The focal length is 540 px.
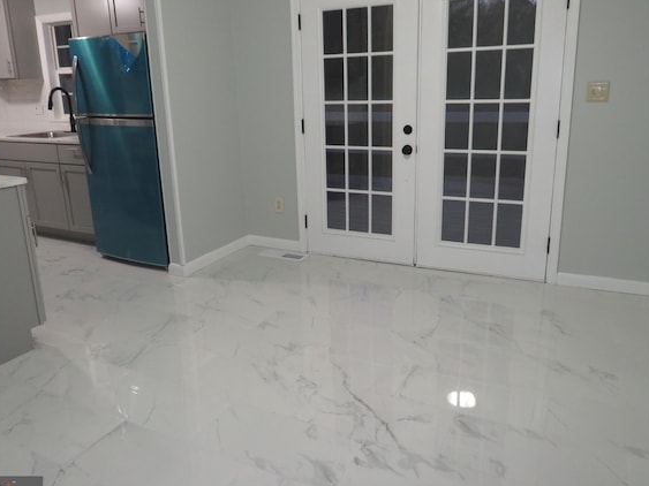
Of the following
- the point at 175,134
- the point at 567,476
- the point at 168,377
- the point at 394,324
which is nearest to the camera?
the point at 567,476

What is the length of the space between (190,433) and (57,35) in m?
4.68

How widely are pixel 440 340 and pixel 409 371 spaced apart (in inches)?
14.7

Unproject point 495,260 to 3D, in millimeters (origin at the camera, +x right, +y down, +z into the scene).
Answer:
(1158, 121, 3669)

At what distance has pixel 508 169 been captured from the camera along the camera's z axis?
11.4ft

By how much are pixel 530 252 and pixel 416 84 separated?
1.34m

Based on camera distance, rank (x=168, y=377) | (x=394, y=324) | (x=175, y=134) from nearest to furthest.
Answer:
(x=168, y=377) → (x=394, y=324) → (x=175, y=134)

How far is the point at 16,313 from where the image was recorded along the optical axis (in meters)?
2.67

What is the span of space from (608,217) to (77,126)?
12.0ft

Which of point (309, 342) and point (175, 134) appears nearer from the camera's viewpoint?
point (309, 342)

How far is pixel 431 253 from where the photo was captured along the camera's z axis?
12.6 ft

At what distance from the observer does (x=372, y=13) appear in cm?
357

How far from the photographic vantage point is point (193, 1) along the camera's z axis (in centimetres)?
362

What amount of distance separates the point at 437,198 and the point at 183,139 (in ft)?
5.88

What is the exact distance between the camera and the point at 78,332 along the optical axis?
3.01m

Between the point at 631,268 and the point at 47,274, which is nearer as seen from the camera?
the point at 631,268

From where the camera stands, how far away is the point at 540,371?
2522 millimetres

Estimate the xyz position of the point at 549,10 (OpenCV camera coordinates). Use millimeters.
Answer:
(1309, -1353, 3110)

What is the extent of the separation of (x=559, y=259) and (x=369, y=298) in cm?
126

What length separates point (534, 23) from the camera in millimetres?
3171

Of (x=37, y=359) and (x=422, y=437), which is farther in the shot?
(x=37, y=359)

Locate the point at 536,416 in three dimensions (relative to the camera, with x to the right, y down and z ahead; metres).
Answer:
(0.85, 0.70, 2.19)

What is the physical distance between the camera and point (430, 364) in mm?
2601
